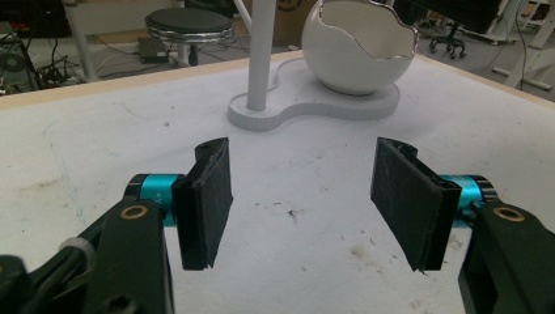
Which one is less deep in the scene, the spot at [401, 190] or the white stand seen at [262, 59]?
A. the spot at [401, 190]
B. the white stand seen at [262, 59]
A
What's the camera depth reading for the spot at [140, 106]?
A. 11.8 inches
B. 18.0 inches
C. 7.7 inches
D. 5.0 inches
A
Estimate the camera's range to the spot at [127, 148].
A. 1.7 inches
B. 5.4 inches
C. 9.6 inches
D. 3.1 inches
C
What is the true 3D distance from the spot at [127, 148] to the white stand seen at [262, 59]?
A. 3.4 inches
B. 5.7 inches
B
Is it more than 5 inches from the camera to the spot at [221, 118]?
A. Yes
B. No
A
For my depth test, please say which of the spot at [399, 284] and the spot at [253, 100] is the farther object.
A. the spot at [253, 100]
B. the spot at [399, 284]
A
